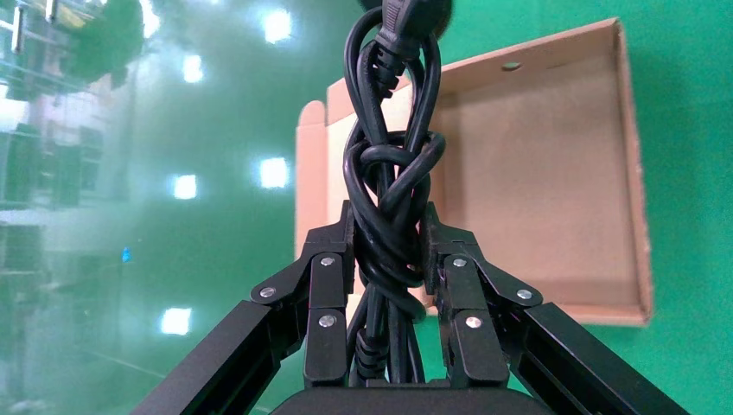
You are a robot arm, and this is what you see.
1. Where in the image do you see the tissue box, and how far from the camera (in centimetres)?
There isn't a tissue box in this view.
